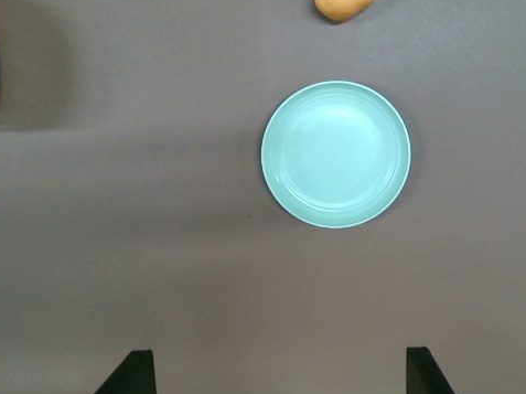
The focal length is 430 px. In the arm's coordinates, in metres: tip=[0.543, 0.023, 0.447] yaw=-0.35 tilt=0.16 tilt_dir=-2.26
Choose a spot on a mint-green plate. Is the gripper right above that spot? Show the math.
Mint-green plate: pixel (335, 156)
Going straight down, the gripper lands at: (322, 147)
Error right in the image ≈ 0.018 m
Error up in the image ≈ -0.012 m
Image right, in the arm's axes = (cos(yaw), sin(yaw)) = (cos(-0.35), sin(-0.35)) = (0.939, -0.343)
Image up, in the arm's axes = (-sin(yaw), cos(yaw)) = (0.343, 0.939)
Move = error right × image right + error up × image up = 0.018 × (0.939, -0.343) + (-0.012) × (0.343, 0.939) = (0.013, -0.017) m
New position = tip + move = (0.543, 0.023) + (0.013, -0.017) = (0.556, 0.006) m
Distance to move = √(0.013² + (-0.017)²) = 0.021 m
Lined up (within 0.02 m)? 0.021 ≥ 0.02, so no
